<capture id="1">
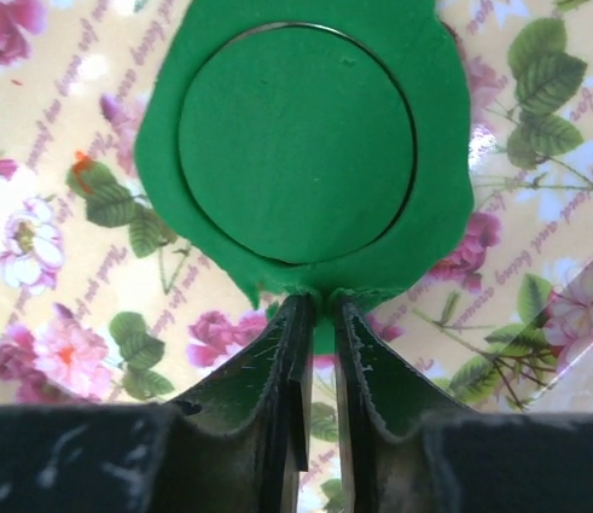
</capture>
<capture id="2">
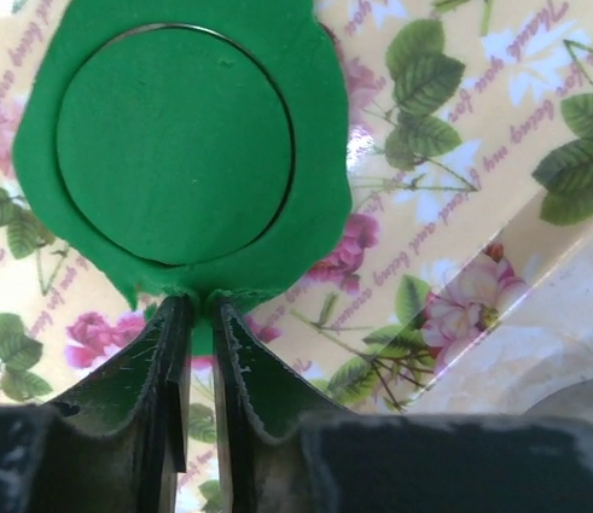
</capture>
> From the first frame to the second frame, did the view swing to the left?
no
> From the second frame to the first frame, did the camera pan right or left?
left
